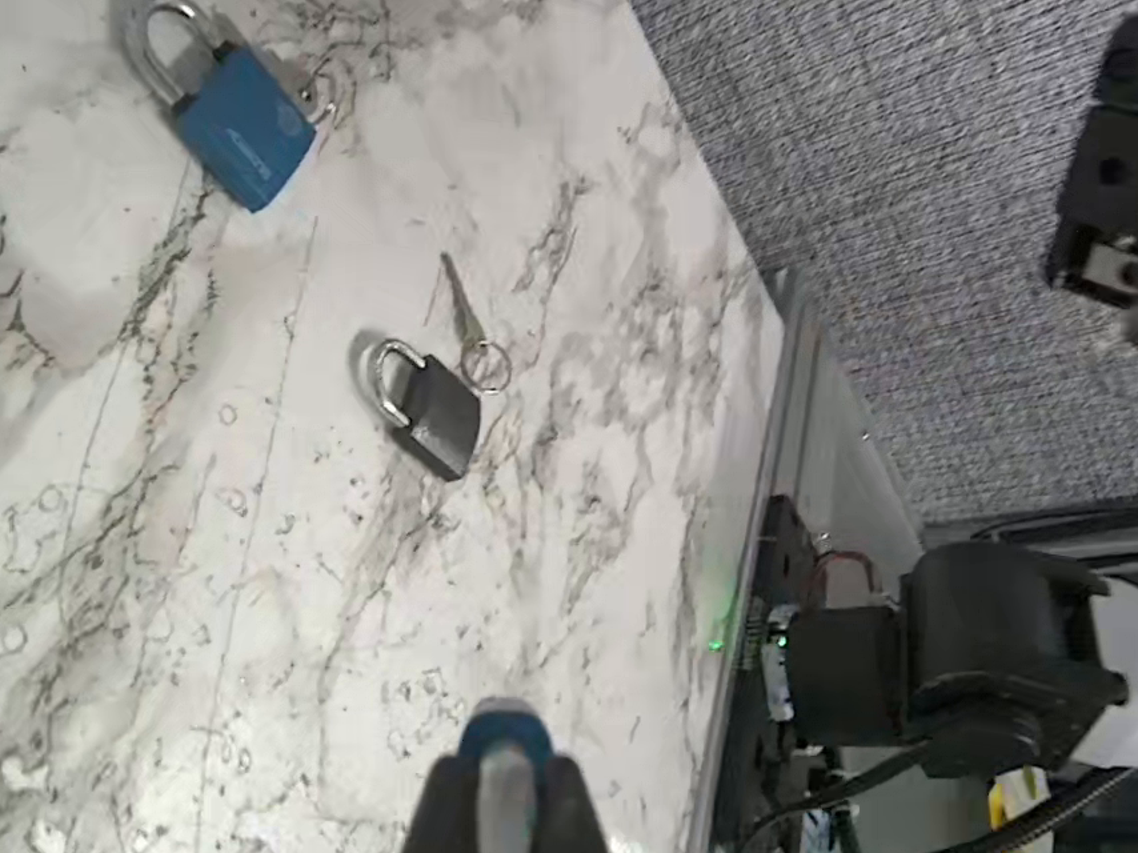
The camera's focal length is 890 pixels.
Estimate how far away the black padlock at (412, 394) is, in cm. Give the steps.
Real size ≈ 4.6 cm
Opposite edges: (372, 360), (475, 448)
Size in pixels = √((475 − 372)² + (448 − 360)²) = 135 px
Depth = focal length × real size / size in pixels = 890 × 4.6 / 135 = 30.3 cm
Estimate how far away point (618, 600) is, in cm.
38.7
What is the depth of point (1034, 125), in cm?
58.1
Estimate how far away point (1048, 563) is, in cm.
41.3
